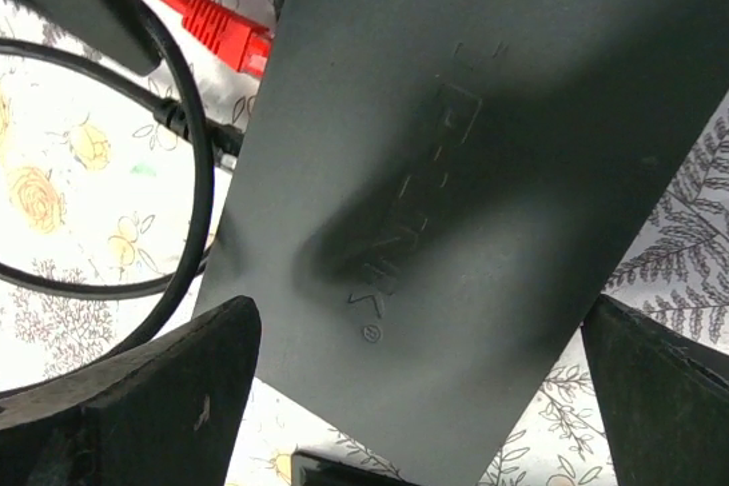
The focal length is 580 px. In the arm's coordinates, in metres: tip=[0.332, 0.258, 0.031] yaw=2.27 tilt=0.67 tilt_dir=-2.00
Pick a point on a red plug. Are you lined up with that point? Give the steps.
Red plug: at (235, 36)
Going straight down, the gripper lands at: (422, 304)
Offset right in the image ≈ -0.056 m
Offset up in the image ≈ 0.068 m
Image right, in the arm's axes = (cos(yaw), sin(yaw)) = (cos(2.27), sin(2.27)) = (-0.644, 0.765)
Image up, in the arm's axes = (-sin(yaw), cos(yaw)) = (-0.765, -0.644)
Move = offset right × image right + offset up × image up = -0.056 × (-0.644, 0.765) + 0.068 × (-0.765, -0.644) = (-0.016, -0.087) m
Target = tip + move = (0.332, 0.258) + (-0.016, -0.087) = (0.316, 0.171) m
Distance to move = √((-0.016)² + (-0.087)²) = 0.088 m
Lined up (within 0.02 m)? 0.088 ≥ 0.02, so no
